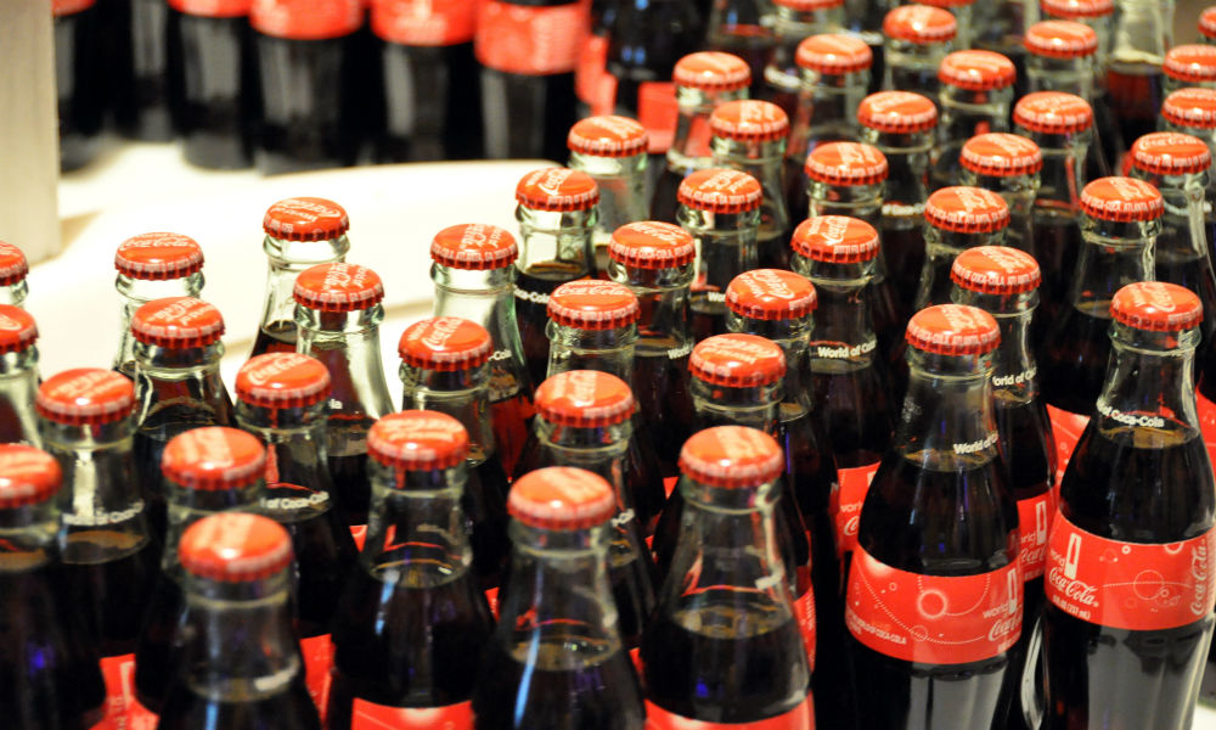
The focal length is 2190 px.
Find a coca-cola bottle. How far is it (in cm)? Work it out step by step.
Location: (1092, 295)
Edge pixels: (1060, 472), (1131, 180)
Span in pixels = √((1131 − 1060)² + (472 − 180)²) = 301 px
Actual span ≈ 10.7 cm
Distance from the camera = focal length × actual span ÷ span in pixels = 2190 × 10.7 ÷ 301 = 77.9 cm
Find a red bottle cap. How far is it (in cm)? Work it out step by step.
Location: (235, 548)
Edge pixels: (178, 549), (291, 546)
Span in pixels = √((291 − 178)² + (549 − 546)²) = 113 px
Actual span ≈ 2.8 cm
Distance from the camera = focal length × actual span ÷ span in pixels = 2190 × 2.8 ÷ 113 = 54.3 cm
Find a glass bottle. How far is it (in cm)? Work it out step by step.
Location: (463, 399)
Edge pixels: (434, 319), (497, 584)
Span in pixels = √((497 − 434)² + (584 − 319)²) = 272 px
Actual span ≈ 8.1 cm
Distance from the camera = focal length × actual span ÷ span in pixels = 2190 × 8.1 ÷ 272 = 65.2 cm
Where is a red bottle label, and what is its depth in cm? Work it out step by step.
Location: (933, 612)
Edge pixels: (845, 604), (1020, 621)
Span in pixels = √((1020 − 845)² + (621 − 604)²) = 176 px
Actual span ≈ 5.4 cm
Distance from the camera = focal length × actual span ÷ span in pixels = 2190 × 5.4 ÷ 176 = 67.2 cm
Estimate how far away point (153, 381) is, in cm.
66.7
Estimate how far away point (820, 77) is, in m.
0.877
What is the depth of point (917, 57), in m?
0.918
